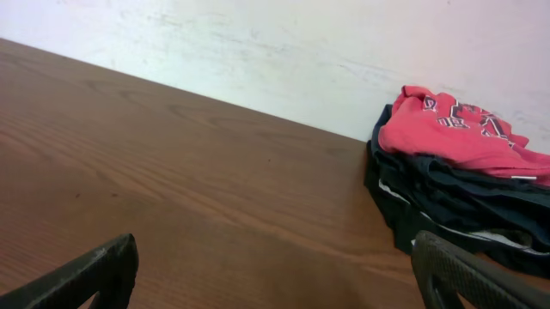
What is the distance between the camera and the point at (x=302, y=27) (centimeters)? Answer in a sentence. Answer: The distance between the lens and the point at (x=302, y=27) is 53.7 centimeters.
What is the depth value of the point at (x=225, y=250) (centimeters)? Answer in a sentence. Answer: From where the picture was taken, the point at (x=225, y=250) is about 29.7 centimeters away.
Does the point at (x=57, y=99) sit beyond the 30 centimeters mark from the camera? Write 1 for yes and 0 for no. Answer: 1
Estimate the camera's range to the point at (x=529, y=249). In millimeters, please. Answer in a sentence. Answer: The point at (x=529, y=249) lies at roughly 340 millimeters from the camera.
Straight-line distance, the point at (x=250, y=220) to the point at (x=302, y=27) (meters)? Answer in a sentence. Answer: A straight line from the point at (x=250, y=220) to the point at (x=302, y=27) would be 0.389 meters long.
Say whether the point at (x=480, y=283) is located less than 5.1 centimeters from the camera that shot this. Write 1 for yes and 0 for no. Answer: 0
